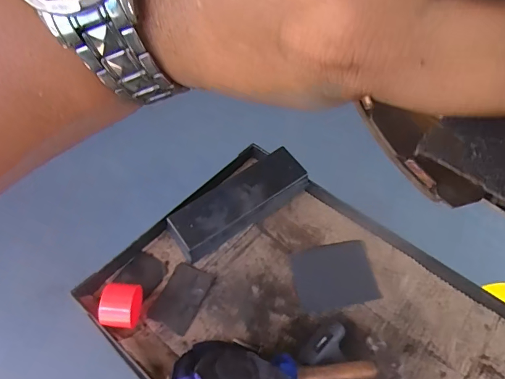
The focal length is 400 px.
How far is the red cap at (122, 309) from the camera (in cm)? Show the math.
Edge pixels: (119, 283), (119, 328)
Real size ~ 7.3 cm
Size in the image = 328 - 283 = 45 px
Distance = focal length * real size / size in the image = 400 * 7.3 / 45 = 64.9 cm
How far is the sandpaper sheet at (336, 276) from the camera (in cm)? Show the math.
Edge pixels: (293, 285), (371, 267)
Real size ~ 14.3 cm
Size in the image = sqrt((371 - 293)**2 + (285 - 267)**2) = 80 px
Distance = focal length * real size / size in the image = 400 * 14.3 / 80 = 71.5 cm
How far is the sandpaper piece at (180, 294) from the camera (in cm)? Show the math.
Edge pixels: (197, 268), (165, 325)
Real size ~ 11.2 cm
Size in the image = sqrt((197 - 165)**2 + (325 - 268)**2) = 65 px
Distance = focal length * real size / size in the image = 400 * 11.2 / 65 = 68.9 cm
